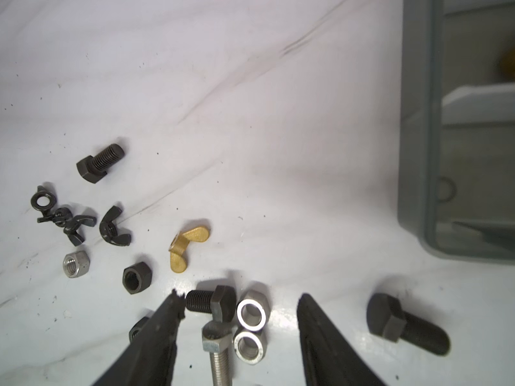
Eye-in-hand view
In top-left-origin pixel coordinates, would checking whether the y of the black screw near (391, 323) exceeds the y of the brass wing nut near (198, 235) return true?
yes
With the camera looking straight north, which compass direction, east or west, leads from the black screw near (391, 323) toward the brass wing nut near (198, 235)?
west
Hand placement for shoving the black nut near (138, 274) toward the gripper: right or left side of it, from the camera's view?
left
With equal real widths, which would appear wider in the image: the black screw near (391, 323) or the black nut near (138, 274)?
the black screw
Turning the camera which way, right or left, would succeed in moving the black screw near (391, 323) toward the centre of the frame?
right
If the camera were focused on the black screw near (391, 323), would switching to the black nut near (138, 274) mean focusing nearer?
no
